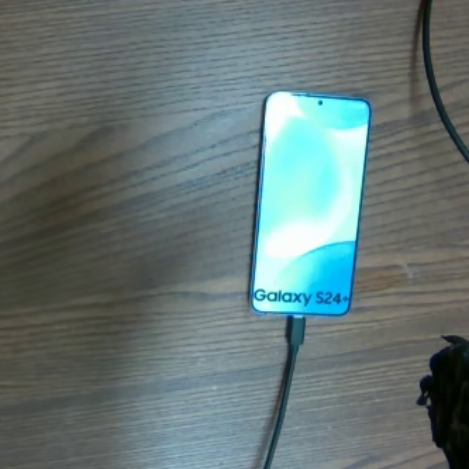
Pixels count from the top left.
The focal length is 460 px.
The phone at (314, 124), left or right of the fingertips, and how much?
Answer:
0.092 meters right, approximately.
Can you tell how far the phone is from the camera?
Answer:
Maybe 0.319 meters.
